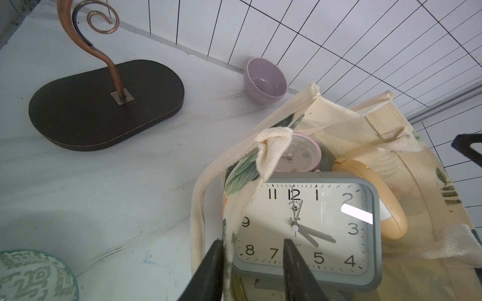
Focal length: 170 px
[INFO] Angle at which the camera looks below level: 57°
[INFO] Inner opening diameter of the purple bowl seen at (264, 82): 0.103 m
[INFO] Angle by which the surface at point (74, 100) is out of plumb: 89°
